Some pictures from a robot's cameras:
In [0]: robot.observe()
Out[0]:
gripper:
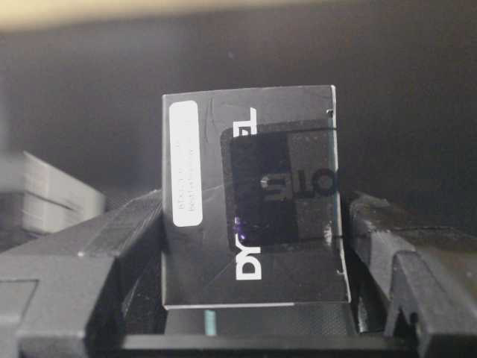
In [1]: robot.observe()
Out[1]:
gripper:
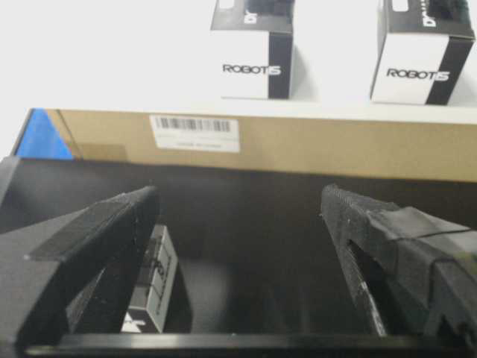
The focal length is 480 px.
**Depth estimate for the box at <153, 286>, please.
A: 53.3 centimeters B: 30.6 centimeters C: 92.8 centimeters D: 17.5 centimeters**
B: 30.6 centimeters

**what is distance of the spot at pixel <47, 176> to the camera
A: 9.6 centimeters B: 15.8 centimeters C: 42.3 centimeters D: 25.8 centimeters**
C: 42.3 centimeters

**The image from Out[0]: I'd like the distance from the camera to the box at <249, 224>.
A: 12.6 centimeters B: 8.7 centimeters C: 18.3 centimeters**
A: 12.6 centimeters

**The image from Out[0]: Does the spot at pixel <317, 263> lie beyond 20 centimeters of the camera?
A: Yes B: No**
B: No

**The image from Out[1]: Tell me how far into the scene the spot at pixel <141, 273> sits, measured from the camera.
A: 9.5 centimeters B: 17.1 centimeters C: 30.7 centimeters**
C: 30.7 centimeters

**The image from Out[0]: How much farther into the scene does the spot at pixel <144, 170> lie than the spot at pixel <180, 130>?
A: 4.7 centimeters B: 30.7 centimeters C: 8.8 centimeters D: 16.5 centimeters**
C: 8.8 centimeters

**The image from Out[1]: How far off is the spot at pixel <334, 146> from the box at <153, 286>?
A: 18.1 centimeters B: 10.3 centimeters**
A: 18.1 centimeters

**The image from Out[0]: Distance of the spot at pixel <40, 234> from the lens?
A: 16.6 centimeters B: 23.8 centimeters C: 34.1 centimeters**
A: 16.6 centimeters

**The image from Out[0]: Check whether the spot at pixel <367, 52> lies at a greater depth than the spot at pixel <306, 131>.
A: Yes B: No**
A: Yes

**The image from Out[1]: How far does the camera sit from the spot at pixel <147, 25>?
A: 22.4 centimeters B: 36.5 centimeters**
B: 36.5 centimeters

